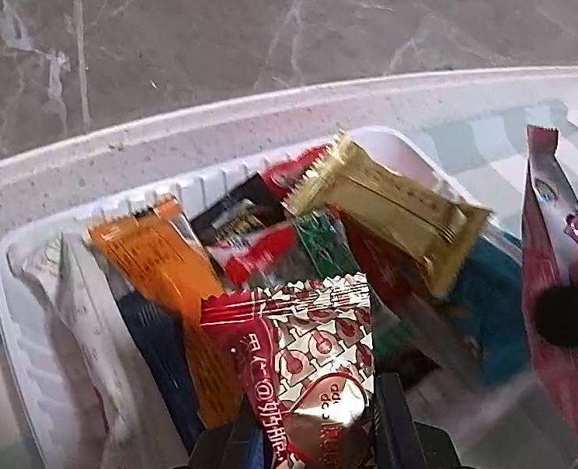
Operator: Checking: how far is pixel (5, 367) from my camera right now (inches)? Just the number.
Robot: 8
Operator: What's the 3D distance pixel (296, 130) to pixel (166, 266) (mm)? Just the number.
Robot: 155
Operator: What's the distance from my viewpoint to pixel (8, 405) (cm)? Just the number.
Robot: 19
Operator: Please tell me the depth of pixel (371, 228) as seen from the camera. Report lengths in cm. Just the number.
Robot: 22
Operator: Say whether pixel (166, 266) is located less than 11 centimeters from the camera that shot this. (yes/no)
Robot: no
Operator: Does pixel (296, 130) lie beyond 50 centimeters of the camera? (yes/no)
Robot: no
